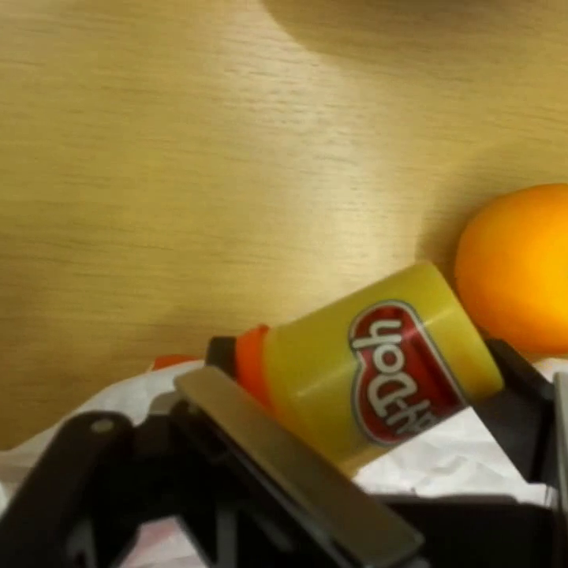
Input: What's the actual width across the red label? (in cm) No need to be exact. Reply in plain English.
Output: I'd estimate 2 cm.
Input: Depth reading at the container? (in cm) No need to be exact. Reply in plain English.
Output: I'd say 14 cm.
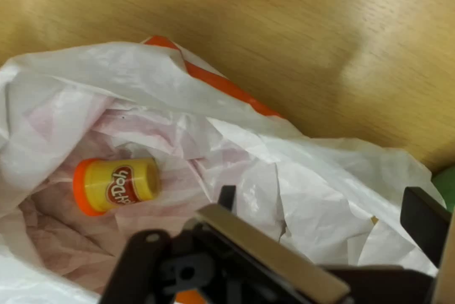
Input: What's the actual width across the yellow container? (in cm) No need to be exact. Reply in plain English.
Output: I'd estimate 4 cm.
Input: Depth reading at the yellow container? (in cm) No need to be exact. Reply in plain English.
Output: I'd say 26 cm.
